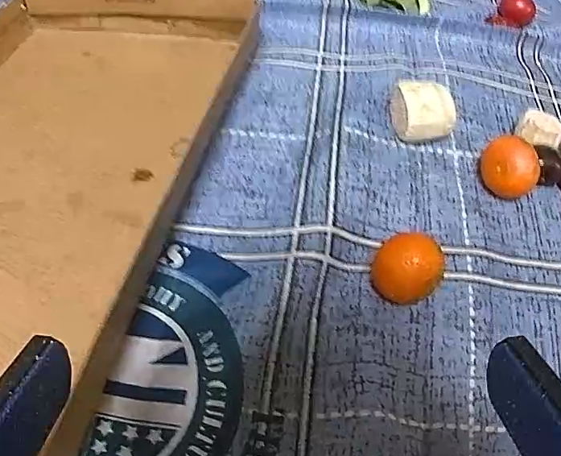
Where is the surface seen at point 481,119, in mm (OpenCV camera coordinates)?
(125, -66, 285)

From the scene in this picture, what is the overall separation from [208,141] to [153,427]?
14.9cm

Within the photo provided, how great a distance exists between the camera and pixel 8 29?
12.73 inches

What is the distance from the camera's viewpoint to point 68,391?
0.328ft

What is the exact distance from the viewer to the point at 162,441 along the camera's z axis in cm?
17.3

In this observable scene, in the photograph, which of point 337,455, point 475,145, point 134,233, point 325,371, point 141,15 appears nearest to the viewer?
point 337,455

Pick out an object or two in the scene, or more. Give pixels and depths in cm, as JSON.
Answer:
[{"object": "empty cardboard tray", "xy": [18, 184], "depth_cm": 24.6}]

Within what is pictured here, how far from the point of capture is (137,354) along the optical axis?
19.7 centimetres

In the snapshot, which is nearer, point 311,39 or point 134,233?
point 134,233

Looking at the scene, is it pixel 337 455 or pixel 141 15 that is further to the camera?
pixel 141 15

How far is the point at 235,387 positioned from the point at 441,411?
0.270ft

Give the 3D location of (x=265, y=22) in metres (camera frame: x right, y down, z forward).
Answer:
(-0.012, -0.153, 0.348)

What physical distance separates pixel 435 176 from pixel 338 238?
0.234 feet

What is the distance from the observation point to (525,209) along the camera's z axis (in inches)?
9.63

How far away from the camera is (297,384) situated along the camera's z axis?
0.19m

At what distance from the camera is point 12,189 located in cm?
24.5

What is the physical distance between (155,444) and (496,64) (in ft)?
1.06

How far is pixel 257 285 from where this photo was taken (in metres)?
0.21
